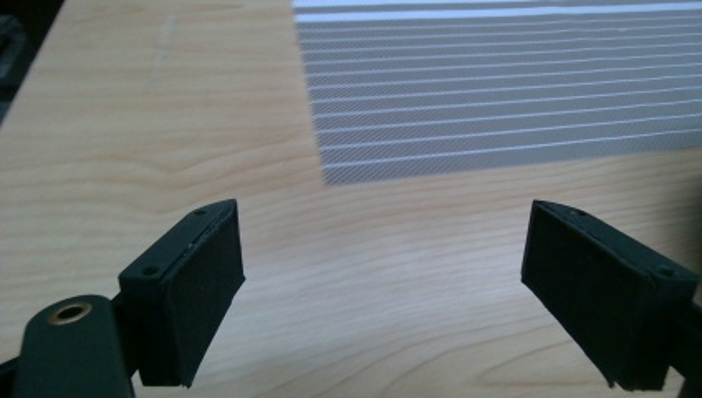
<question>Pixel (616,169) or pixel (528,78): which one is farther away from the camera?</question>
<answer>pixel (528,78)</answer>
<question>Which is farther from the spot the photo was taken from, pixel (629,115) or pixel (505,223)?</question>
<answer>pixel (629,115)</answer>
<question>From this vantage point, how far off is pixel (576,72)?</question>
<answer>25.6 cm</answer>
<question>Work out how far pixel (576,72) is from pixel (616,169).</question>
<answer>9.2 cm</answer>
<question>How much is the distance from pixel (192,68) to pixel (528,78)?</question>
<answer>22.4 cm</answer>
